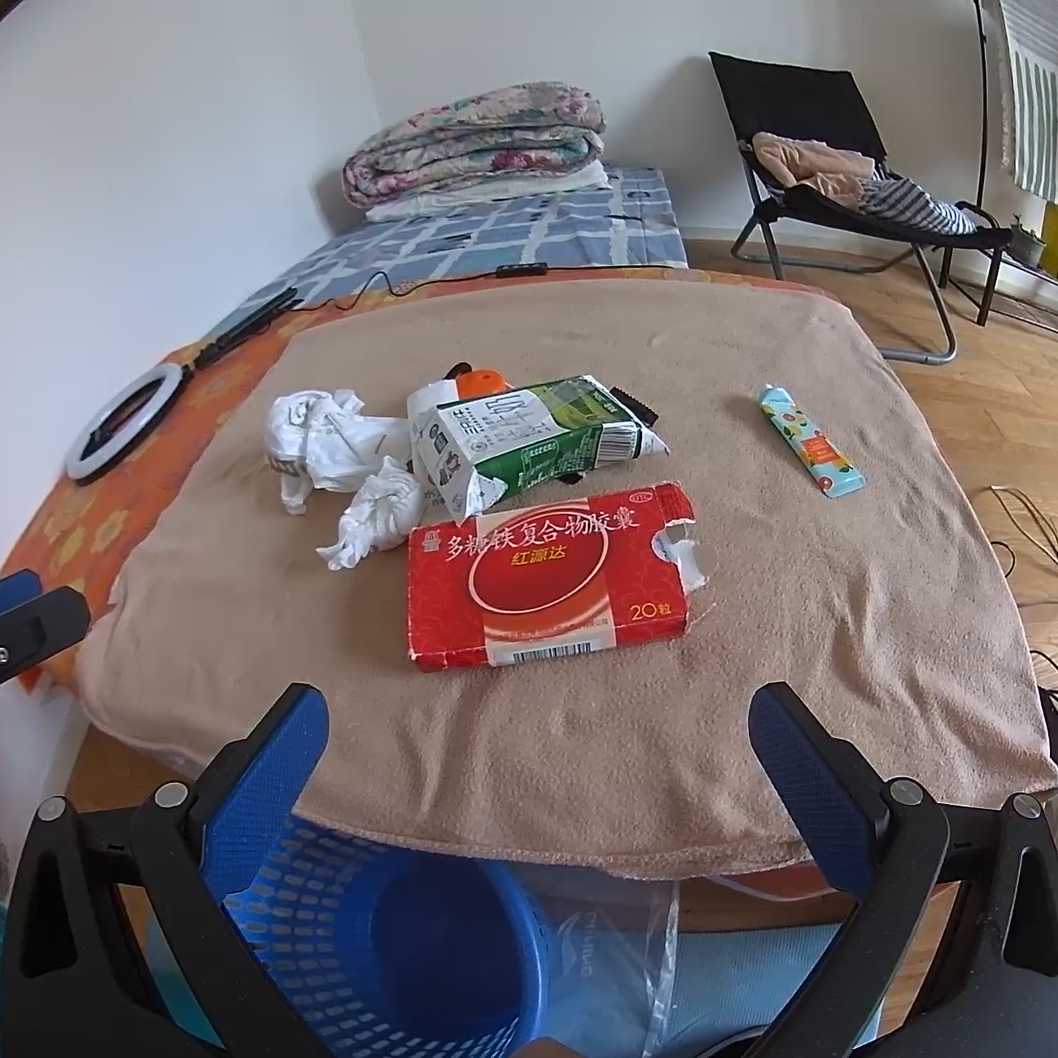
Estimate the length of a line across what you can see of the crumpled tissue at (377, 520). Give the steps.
Real span ~ 6.8 cm
Endpoints: (344, 569), (410, 473)
Span in pixels = sqrt((410 - 344)**2 + (569 - 473)**2) = 116 px
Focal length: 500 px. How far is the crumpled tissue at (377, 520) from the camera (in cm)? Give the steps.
Distance from the camera = focal length * real span / span in pixels = 500 * 6.8 / 116 = 29.3 cm
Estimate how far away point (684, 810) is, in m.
0.186
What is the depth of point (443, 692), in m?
0.239
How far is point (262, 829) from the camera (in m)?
0.073
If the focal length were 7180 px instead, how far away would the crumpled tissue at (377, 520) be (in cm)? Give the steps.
Distance from the camera = focal length * real span / span in pixels = 7180 * 6.8 / 116 = 420.9 cm
